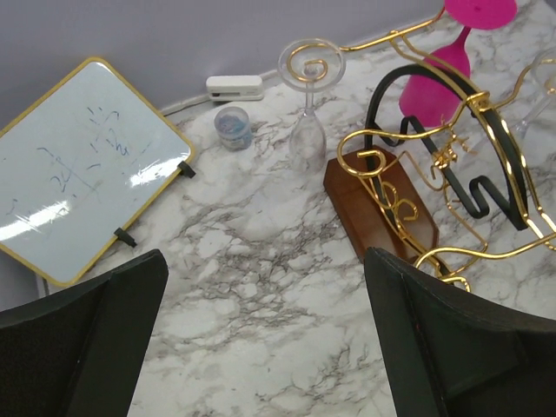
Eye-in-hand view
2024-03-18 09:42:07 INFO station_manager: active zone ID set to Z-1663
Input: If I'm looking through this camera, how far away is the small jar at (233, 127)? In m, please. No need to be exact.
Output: 0.57m.
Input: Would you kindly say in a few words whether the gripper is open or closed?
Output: It is open
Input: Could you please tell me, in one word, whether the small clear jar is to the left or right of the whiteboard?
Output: Right
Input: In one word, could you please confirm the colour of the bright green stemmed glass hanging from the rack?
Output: Pink
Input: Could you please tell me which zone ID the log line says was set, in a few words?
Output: Zone ID Z-1663
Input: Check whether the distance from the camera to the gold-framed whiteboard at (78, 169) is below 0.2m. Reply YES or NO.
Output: NO.
